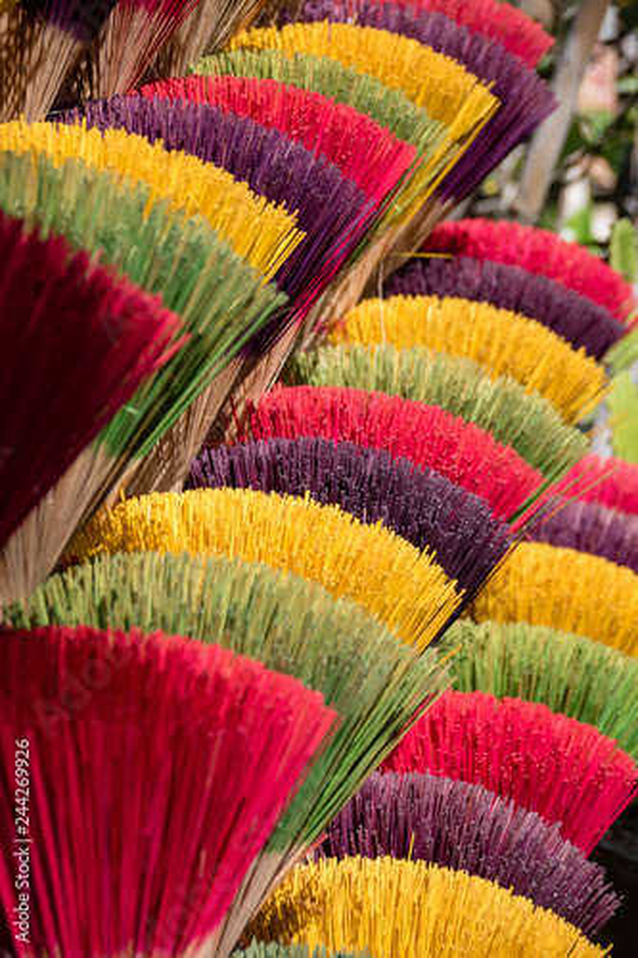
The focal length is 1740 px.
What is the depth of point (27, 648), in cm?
96.7
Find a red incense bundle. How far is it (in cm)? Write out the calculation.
Pixel: (403, 439)
Edge pixels: (265, 393), (541, 481)
Size in the image = sqrt((541 - 265)^2 + (481 - 393)^2) = 290 px
Physical size: about 23.5 cm
Distance from the camera = focal length * physical size / size in the image = 1740 * 23.5 / 290 = 141.0 cm
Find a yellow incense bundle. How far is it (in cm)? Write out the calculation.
Pixel: (288, 550)
Edge pixels: (92, 520), (456, 596)
Size in the image = sqrt((456 - 92)^2 + (596 - 520)^2) = 372 px
Physical size: about 25.3 cm
Distance from the camera = focal length * physical size / size in the image = 1740 * 25.3 / 372 = 118.3 cm
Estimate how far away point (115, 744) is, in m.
0.932
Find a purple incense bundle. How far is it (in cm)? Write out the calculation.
Pixel: (368, 497)
Edge pixels: (207, 451), (510, 543)
Size in the image = sqrt((510 - 207)^2 + (543 - 451)^2) = 317 px
Physical size: about 24.2 cm
Distance from the camera = focal length * physical size / size in the image = 1740 * 24.2 / 317 = 132.8 cm
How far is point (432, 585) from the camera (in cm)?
121.0
